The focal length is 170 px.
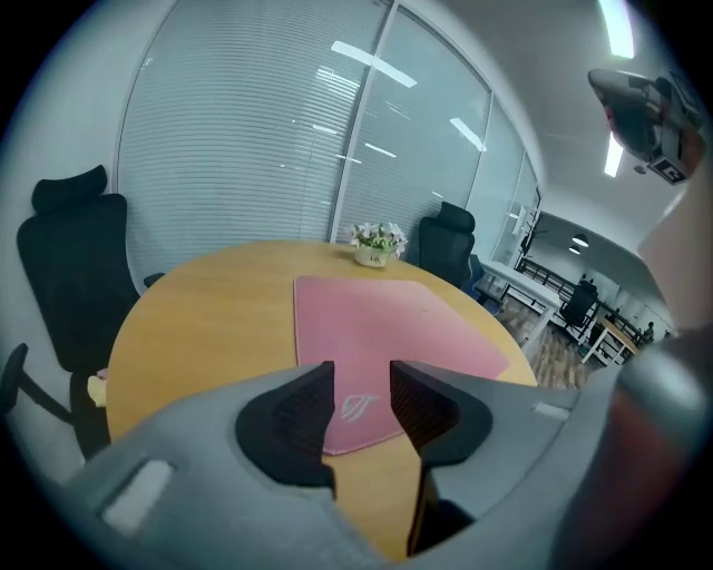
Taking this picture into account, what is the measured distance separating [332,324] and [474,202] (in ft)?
5.355

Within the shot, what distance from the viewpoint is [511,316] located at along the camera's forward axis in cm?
240.1

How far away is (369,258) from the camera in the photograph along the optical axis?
657 mm

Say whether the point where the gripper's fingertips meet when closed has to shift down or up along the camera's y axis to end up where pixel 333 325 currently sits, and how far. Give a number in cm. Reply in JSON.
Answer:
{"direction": "down", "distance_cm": 3.1}

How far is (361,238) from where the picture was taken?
2.127 ft

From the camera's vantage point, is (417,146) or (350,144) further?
(417,146)

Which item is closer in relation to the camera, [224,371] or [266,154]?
[224,371]

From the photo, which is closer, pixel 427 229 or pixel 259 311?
pixel 259 311

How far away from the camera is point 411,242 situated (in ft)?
3.822

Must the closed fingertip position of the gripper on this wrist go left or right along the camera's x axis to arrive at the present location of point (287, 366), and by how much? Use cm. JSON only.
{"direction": "left", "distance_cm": 10.9}

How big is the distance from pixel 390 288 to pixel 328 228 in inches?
20.61

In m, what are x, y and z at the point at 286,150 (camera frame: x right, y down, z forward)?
(-0.306, -0.549, 0.567)

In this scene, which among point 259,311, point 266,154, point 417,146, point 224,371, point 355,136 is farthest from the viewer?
point 417,146

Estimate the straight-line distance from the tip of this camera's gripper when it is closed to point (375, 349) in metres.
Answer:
0.185

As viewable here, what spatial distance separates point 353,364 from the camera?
0.241m

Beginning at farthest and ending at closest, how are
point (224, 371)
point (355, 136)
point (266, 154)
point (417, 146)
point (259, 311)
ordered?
point (417, 146), point (355, 136), point (266, 154), point (259, 311), point (224, 371)

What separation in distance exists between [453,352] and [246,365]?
371mm

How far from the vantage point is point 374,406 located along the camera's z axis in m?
0.185

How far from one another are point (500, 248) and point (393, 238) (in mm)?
2375

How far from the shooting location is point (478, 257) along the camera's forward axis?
1.742 metres

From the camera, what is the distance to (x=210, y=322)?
23.0 cm

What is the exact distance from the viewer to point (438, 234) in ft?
3.741

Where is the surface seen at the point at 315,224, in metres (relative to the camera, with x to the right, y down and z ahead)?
(-0.227, -0.295, 0.822)

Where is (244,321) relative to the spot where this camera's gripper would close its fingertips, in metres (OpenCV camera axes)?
(-0.214, 0.018, 0.152)

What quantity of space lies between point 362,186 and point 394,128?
14.92 inches

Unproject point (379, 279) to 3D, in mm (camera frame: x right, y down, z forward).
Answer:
(66, -6, 573)

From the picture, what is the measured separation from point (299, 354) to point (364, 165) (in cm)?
87.7
